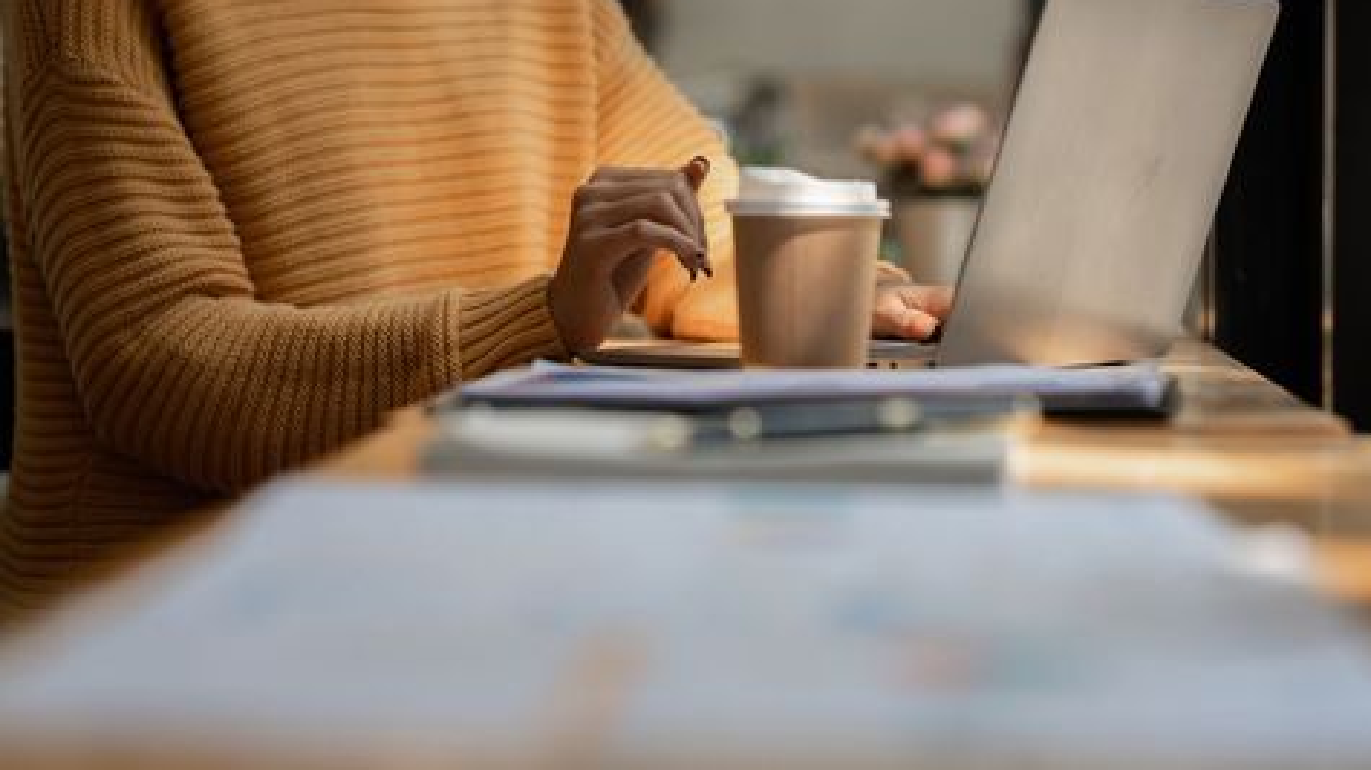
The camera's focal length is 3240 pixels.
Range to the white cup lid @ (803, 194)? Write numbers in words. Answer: one hundred seventy-six centimetres
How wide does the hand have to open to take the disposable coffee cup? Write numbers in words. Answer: ten centimetres
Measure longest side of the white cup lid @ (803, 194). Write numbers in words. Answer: eight centimetres
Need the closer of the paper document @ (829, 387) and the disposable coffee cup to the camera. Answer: the paper document
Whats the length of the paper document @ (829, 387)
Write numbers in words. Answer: thirty-four centimetres
